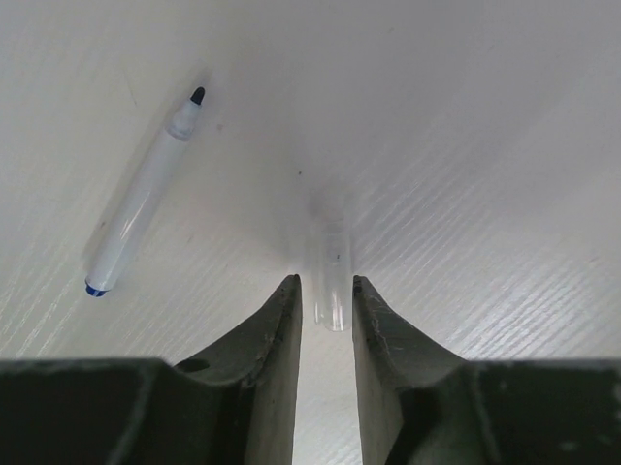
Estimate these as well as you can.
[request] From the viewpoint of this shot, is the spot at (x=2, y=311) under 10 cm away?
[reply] nope
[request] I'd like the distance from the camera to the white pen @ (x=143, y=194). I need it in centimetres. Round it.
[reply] 15 cm from the camera.
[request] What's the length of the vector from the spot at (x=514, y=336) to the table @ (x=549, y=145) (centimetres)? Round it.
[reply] That's roughly 8 cm.
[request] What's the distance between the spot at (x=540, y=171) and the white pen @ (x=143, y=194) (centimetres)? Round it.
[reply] 14 cm or so.
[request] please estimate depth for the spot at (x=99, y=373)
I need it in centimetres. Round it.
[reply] Roughly 3 cm from the viewpoint.
